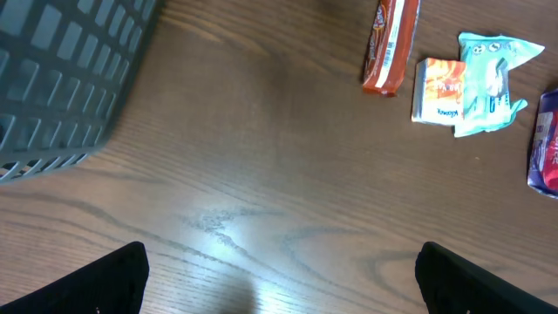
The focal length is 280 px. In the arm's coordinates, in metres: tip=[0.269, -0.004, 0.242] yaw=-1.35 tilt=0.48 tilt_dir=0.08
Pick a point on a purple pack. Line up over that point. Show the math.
Purple pack: pixel (543, 167)
Where the gripper would land: (265, 188)
Offset right in the picture ≈ 0.343 m
Offset up in the picture ≈ 0.032 m
Picture right, in the arm's axes = (cos(yaw), sin(yaw)) = (cos(-1.35), sin(-1.35)) = (0.219, -0.976)
Picture up, in the arm's axes = (-sin(yaw), cos(yaw)) = (0.976, 0.219)
Move = offset right × picture right + offset up × picture up = 0.343 × (0.219, -0.976) + 0.032 × (0.976, 0.219) = (0.106, -0.328) m
Goal = tip + move = (0.269, -0.004) + (0.106, -0.328) = (0.375, -0.332) m
Distance to move = √(0.106² + (-0.328)²) = 0.345 m
Already lined up (within 0.02 m)? 0.345 ≥ 0.02, so no
